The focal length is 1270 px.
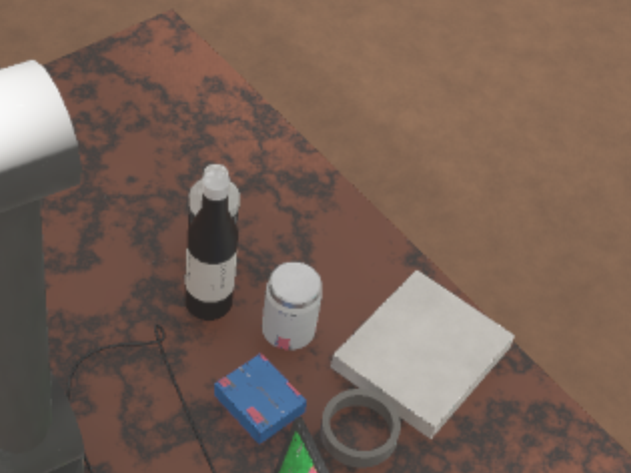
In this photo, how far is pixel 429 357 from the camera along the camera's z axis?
1555 millimetres

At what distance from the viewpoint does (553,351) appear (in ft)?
8.242

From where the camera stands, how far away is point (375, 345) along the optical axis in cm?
155.8

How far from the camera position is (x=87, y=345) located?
1549mm

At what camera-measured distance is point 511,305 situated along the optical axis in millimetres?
2574

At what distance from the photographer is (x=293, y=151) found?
1786mm

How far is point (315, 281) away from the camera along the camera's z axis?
151.9 cm

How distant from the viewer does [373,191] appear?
8.955 feet
